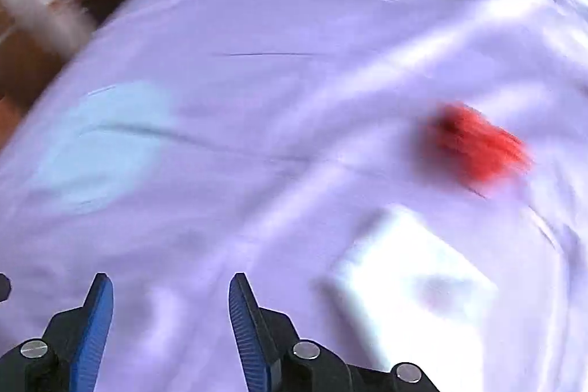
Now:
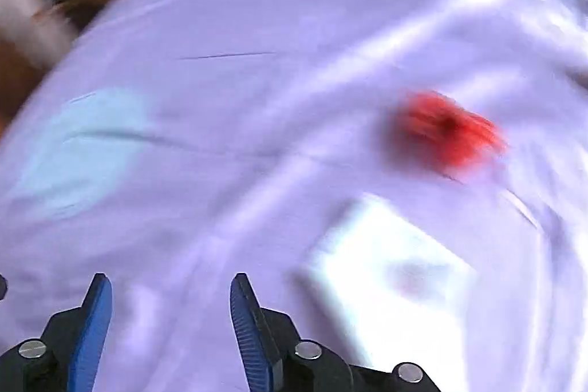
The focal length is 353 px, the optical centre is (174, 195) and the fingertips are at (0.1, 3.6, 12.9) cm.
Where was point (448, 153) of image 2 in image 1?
[475, 167]
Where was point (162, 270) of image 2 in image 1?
[184, 273]
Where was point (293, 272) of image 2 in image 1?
[320, 281]
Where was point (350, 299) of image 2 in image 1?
[376, 310]
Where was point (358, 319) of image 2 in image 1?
[382, 331]
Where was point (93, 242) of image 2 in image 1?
[113, 240]
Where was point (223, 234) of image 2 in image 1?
[250, 239]
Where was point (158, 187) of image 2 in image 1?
[180, 187]
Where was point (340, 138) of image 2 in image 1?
[371, 146]
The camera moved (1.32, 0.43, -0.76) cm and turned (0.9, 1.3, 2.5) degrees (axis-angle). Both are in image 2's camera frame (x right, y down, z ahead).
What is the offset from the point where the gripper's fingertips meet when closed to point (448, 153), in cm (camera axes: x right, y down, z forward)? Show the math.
In image 1: (475, 167)
Lens distortion: too large to triangulate
Depth by eye ≈ 17.7 cm
Right of the camera ≈ 17.8 cm
Down from the camera ≈ -2.7 cm
Offset = (right, down, depth) - fingertips = (17.8, -2.7, 17.7) - (0.1, 3.6, 12.9) = (17.7, -6.3, 4.8) cm
Between the fingers? no
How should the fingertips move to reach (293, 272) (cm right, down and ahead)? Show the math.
In image 1: (320, 281)
Lens distortion: too large to triangulate
Depth by eye ≈ 21.1 cm
Right of the camera ≈ 7.5 cm
Down from the camera ≈ 4.9 cm
Offset = (right, down, depth) - fingertips = (7.5, 4.9, 21.1) - (0.1, 3.6, 12.9) = (7.4, 1.3, 8.2) cm
Between the fingers? no
